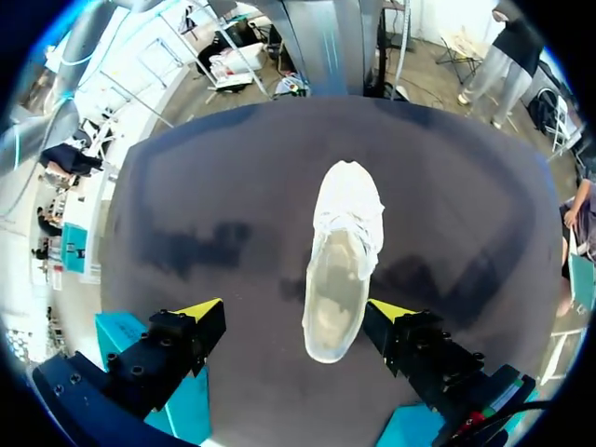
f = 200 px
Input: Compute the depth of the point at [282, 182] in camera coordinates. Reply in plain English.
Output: Estimated at 362mm.
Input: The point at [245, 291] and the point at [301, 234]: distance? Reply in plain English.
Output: About 147mm.
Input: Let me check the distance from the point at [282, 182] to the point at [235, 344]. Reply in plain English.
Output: I'd say 328mm.
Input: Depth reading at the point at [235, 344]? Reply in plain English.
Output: I'd say 323mm.
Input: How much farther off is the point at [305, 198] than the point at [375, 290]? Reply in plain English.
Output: Around 58mm, I think.
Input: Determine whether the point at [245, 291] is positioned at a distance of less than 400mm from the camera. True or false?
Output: True.
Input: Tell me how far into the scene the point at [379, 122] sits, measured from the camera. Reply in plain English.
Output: It's 341mm away.
